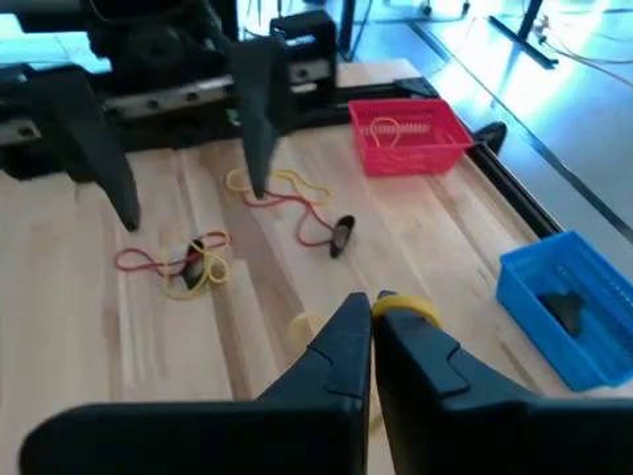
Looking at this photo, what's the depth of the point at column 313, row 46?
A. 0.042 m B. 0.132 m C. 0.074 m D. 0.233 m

D

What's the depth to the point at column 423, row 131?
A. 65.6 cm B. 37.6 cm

A

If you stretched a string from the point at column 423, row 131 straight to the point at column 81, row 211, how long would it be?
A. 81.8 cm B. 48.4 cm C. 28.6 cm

B

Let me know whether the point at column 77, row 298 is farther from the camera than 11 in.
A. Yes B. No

A

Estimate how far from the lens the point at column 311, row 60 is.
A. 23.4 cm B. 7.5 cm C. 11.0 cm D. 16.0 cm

A

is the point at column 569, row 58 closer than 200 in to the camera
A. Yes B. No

A

